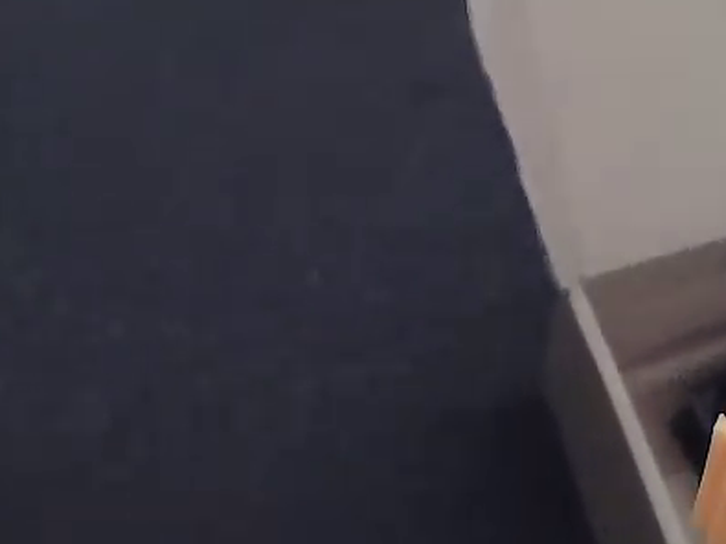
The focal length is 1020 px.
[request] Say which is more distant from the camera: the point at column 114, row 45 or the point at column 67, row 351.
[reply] point at column 114, row 45
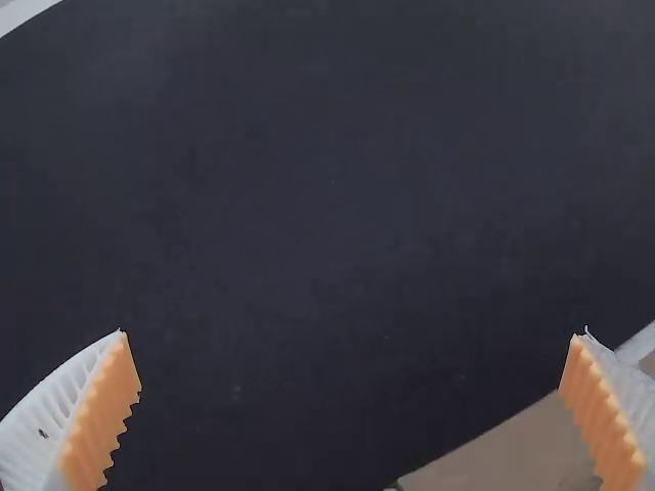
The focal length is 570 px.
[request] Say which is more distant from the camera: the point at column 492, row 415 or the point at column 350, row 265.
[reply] point at column 350, row 265
